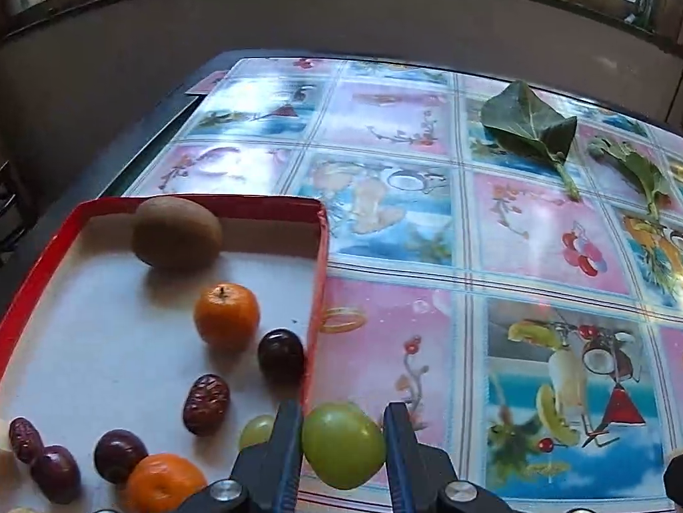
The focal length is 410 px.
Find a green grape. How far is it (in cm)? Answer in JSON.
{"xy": [343, 445], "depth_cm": 11.0}
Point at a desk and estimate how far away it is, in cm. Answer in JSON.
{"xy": [548, 257], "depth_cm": 27.6}
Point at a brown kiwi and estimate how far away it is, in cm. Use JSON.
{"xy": [176, 231], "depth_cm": 23.5}
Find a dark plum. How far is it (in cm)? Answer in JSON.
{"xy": [282, 357], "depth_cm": 19.9}
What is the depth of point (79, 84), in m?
1.151
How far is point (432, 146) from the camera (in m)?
0.371
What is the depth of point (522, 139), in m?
0.375
